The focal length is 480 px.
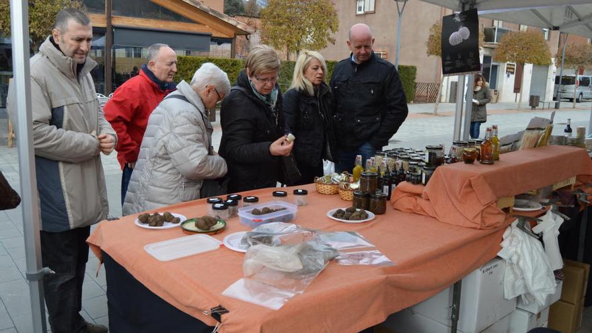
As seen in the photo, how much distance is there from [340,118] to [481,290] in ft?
6.63

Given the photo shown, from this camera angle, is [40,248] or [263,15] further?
[263,15]

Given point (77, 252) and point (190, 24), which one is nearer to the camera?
point (77, 252)

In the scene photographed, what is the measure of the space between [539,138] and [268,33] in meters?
16.0

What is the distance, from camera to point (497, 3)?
4.29m

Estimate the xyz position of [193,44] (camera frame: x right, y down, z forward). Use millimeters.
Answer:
(-3145, -3754, 14750)

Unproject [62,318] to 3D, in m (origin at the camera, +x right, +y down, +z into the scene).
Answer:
(-1.22, 0.80, 2.52)

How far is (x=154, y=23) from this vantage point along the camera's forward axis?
14367 millimetres

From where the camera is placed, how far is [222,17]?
14.8 metres

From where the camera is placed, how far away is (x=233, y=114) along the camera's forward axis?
2.71 metres

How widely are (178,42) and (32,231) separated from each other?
529 inches

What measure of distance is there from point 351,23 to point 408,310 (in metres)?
27.6

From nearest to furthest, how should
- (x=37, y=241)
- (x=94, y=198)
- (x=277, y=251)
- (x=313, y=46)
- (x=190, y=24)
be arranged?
(x=277, y=251) → (x=37, y=241) → (x=94, y=198) → (x=190, y=24) → (x=313, y=46)

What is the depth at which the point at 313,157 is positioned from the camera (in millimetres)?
3641

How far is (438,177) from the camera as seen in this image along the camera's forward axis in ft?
7.98

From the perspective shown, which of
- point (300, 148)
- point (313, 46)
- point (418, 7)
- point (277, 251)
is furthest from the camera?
point (418, 7)

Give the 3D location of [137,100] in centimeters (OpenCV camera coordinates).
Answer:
(-114, -47, 346)

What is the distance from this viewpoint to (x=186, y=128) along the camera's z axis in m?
2.43

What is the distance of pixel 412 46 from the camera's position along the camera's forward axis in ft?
82.3

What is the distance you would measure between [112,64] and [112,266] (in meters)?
13.6

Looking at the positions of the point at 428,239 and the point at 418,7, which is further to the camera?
the point at 418,7

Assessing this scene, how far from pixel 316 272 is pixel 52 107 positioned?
1590 millimetres

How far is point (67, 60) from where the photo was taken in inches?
93.2
